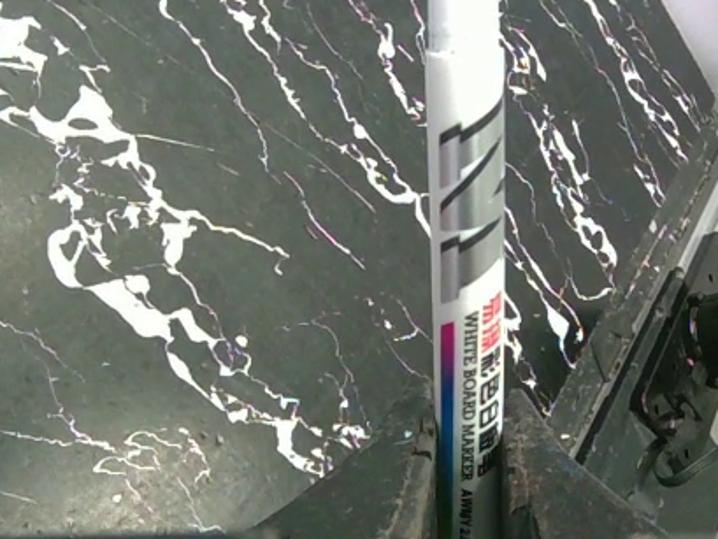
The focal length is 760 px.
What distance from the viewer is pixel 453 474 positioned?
0.107 m

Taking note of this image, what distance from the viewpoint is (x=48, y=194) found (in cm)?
27.4

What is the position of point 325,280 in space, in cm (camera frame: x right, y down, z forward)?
(-1.3, 0.5, 33.2)

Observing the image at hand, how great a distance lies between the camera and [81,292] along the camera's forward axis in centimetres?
27.1

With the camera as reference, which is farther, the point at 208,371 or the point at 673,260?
the point at 673,260

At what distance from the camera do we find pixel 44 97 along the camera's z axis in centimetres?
28.3

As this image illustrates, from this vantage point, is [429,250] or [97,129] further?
[429,250]

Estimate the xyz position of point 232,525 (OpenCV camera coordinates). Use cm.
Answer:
(-4.4, 9.2, 27.7)

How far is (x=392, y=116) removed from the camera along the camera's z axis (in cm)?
38.5

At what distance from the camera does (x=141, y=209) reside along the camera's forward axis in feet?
0.958

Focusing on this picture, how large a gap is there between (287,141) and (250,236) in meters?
0.050

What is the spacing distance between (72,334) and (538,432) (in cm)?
19.4

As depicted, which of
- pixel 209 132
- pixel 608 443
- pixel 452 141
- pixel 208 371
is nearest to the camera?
pixel 452 141

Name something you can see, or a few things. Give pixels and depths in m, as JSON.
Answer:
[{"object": "thin white pen", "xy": [467, 216], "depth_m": 0.093}]

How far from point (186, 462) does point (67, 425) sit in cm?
4.1

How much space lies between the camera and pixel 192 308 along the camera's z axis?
11.52 inches

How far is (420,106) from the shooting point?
399 mm

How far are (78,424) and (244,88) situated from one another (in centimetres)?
15.4
